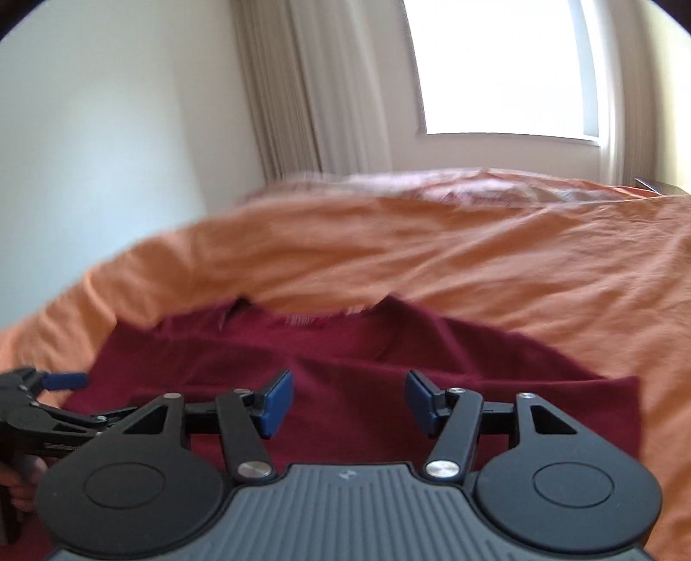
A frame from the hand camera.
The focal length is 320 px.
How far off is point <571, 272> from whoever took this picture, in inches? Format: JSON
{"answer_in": 11.3}

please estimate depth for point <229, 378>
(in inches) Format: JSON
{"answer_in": 9.0}

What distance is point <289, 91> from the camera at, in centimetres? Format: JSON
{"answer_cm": 209.9}

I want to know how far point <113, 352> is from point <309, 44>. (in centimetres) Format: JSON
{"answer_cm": 256.8}

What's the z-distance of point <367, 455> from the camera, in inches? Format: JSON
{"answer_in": 6.7}

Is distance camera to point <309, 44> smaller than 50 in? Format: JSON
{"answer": false}

